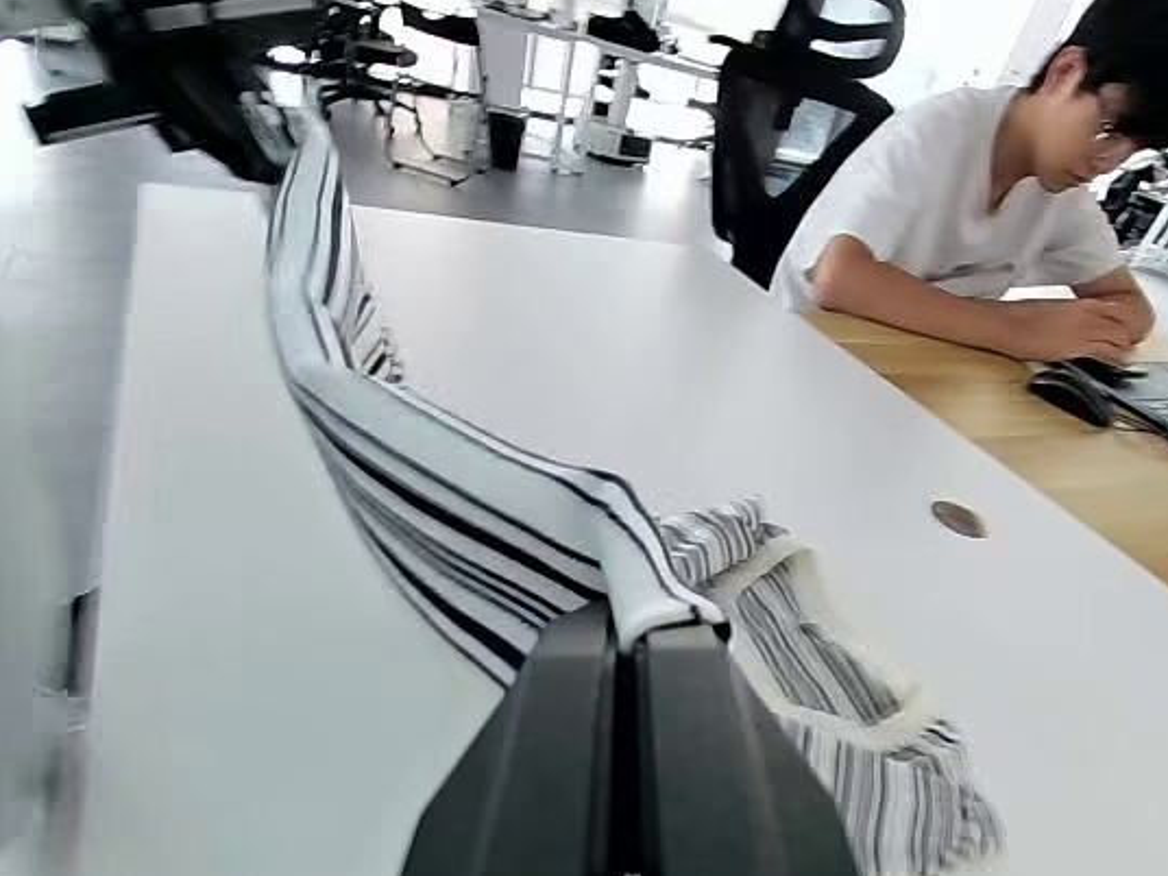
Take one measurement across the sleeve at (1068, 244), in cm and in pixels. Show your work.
Physical size ≈ 10.8 cm
Edge pixels: (1038, 260), (1108, 225)
Apparent size = √((1108 - 1038)² + (260 - 225)²) = 78 px
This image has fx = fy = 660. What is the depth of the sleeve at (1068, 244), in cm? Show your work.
Distance = focal length × physical size / apparent size = 660 × 10.8 / 78 = 91.4 cm
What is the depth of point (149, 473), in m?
0.341
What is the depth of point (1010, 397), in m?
0.731
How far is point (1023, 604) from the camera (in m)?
0.414
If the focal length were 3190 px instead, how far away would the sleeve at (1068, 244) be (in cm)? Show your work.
Distance = focal length × physical size / apparent size = 3190 × 10.8 / 78 = 441.7 cm
